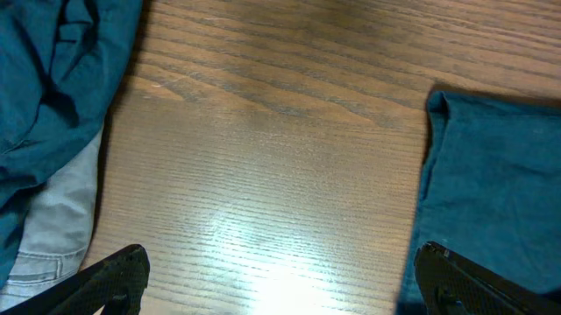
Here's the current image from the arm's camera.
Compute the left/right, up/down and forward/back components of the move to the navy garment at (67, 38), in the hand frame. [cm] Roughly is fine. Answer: left: 15 cm, up: 6 cm, forward: 14 cm
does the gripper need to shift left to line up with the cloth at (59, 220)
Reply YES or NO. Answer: YES
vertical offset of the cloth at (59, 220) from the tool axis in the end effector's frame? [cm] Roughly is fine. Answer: down: 6 cm
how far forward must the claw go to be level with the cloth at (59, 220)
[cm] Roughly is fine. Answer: 10 cm
